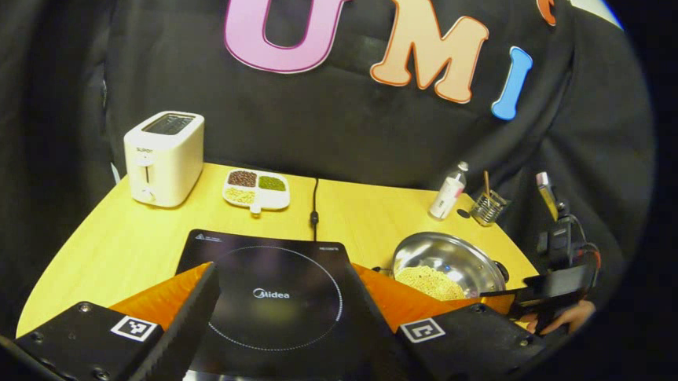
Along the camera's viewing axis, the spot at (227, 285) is 0.292 meters out.
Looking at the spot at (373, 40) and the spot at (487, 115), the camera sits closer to the spot at (373, 40).
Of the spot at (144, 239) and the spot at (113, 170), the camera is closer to the spot at (144, 239).
